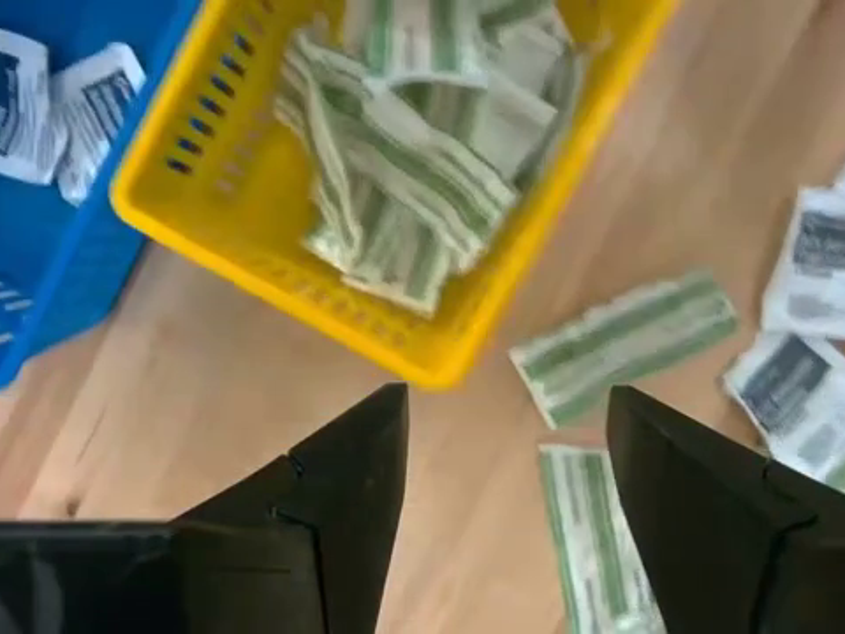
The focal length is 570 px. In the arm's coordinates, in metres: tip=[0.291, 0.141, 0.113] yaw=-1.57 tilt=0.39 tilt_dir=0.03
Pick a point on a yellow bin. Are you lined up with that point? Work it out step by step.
Yellow bin: at (448, 335)
Going straight down, the gripper lands at: (495, 382)
Offset right in the image ~ -0.016 m
Offset up in the image ~ 0.017 m
Image right, in the arm's axes = (cos(yaw), sin(yaw)) = (cos(-1.57), sin(-1.57)) = (0.001, -1.000)
Image up, in the arm's axes = (-sin(yaw), cos(yaw)) = (1.000, 0.001)
Move = offset right * image right + offset up * image up = -0.016 * (0.001, -1.000) + 0.017 * (1.000, 0.001) = (0.017, 0.016) m
New position = tip + move = (0.291, 0.141) + (0.017, 0.016) = (0.308, 0.157) m
Distance to move = sqrt(0.017**2 + 0.016**2) = 0.023 m
Lined up (within 0.02 m)? 0.023 >= 0.02, so no
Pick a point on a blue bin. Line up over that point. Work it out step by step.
Blue bin: at (2, 196)
Going straight down, the gripper lands at: (495, 382)
Offset right in the image ~ -0.185 m
Offset up in the image ~ 0.071 m
Image right, in the arm's axes = (cos(yaw), sin(yaw)) = (cos(-1.57), sin(-1.57)) = (0.001, -1.000)
Image up, in the arm's axes = (-sin(yaw), cos(yaw)) = (1.000, 0.001)
Move = offset right * image right + offset up * image up = -0.185 * (0.001, -1.000) + 0.071 * (1.000, 0.001) = (0.071, 0.185) m
New position = tip + move = (0.291, 0.141) + (0.071, 0.185) = (0.362, 0.326) m
Distance to move = sqrt(0.071**2 + 0.185**2) = 0.198 m
Lined up before the move (within 0.02 m)? 0.198 >= 0.02, so no
